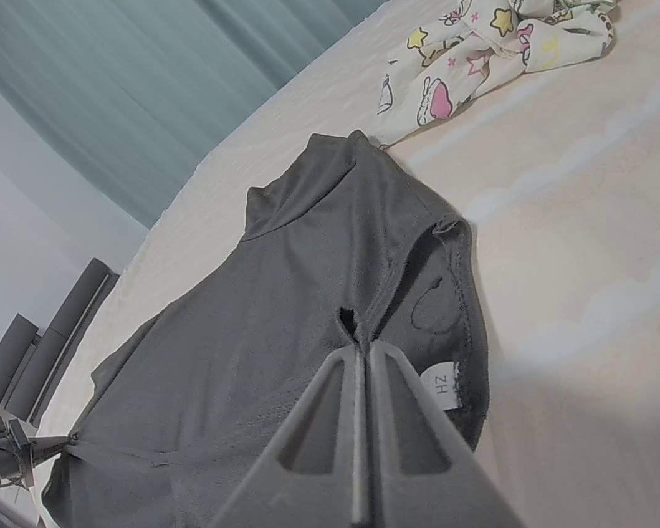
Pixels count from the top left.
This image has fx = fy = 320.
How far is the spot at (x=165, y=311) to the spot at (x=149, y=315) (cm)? 10.0
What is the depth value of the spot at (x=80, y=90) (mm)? 1517
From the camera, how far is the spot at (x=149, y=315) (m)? 0.505
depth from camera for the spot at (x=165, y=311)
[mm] 433
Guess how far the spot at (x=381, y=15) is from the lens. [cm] 71.4
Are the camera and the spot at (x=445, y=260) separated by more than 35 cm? no
